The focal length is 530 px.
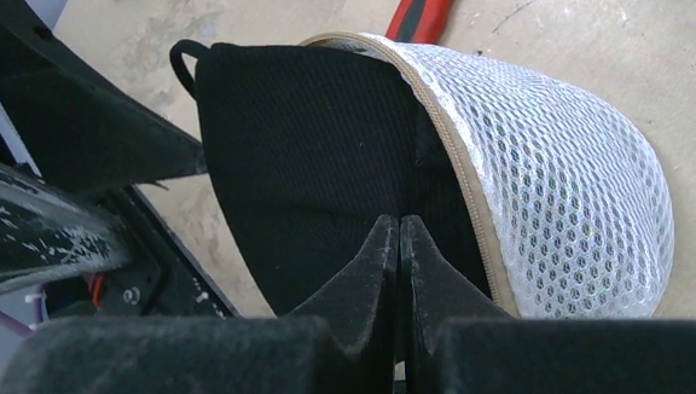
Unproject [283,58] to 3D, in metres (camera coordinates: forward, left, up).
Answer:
(0.167, 0.020, 0.044)

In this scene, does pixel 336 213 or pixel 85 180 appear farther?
pixel 85 180

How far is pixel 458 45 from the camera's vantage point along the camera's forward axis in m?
0.315

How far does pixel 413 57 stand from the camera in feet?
0.509

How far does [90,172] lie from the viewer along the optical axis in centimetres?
22.0

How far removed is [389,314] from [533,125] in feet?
0.334

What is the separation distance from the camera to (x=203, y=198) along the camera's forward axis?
430mm

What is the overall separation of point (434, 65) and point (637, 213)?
8.6 cm

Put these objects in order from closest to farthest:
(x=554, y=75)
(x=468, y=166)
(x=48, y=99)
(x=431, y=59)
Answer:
(x=468, y=166)
(x=431, y=59)
(x=48, y=99)
(x=554, y=75)

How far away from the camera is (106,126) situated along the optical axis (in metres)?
0.208

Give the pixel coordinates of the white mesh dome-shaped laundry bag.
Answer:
(561, 187)

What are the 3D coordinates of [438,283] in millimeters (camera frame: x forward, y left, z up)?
(94, -16, -15)

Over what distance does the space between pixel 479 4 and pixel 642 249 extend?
0.201 meters

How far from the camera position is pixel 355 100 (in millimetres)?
157

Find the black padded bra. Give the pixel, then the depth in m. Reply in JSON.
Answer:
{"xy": [306, 163], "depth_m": 0.167}

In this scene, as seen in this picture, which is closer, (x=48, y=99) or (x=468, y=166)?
(x=468, y=166)

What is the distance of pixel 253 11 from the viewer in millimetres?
422

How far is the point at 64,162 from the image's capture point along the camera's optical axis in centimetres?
21.9
